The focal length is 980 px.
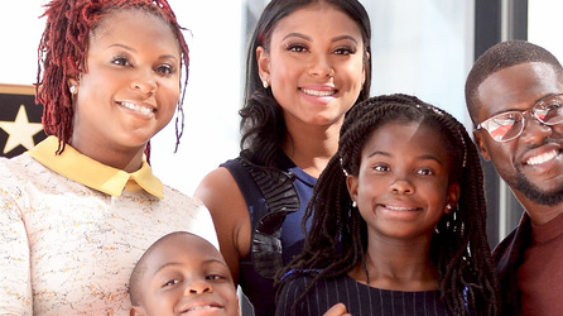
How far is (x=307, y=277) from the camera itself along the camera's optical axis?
105 inches

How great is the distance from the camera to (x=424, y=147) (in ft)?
8.48

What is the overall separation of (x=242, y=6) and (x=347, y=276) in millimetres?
2618

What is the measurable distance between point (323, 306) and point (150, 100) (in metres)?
0.71

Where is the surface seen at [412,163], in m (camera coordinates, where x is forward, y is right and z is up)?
(2.56, 0.34, -0.01)

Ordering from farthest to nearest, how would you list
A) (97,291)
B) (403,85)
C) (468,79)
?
1. (403,85)
2. (468,79)
3. (97,291)

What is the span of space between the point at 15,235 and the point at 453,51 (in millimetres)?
2716

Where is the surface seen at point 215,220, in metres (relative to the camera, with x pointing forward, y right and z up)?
(3.02, -0.20, -0.19)

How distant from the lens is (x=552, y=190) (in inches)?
98.4

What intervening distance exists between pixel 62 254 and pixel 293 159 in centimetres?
113

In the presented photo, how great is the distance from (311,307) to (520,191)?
64cm

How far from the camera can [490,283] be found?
8.49ft

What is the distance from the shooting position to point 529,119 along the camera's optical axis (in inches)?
98.5

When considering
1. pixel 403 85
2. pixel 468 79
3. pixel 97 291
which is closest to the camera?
pixel 97 291

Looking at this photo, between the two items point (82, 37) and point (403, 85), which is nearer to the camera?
point (82, 37)

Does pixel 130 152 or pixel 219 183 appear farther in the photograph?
pixel 219 183

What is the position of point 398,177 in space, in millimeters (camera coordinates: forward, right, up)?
(2549, 305, -51)

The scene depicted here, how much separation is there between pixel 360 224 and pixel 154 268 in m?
0.73

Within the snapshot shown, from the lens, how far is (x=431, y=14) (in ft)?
15.2

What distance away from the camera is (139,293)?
7.41ft

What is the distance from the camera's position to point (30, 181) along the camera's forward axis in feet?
7.51

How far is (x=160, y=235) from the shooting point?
2.40m

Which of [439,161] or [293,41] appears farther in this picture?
[293,41]
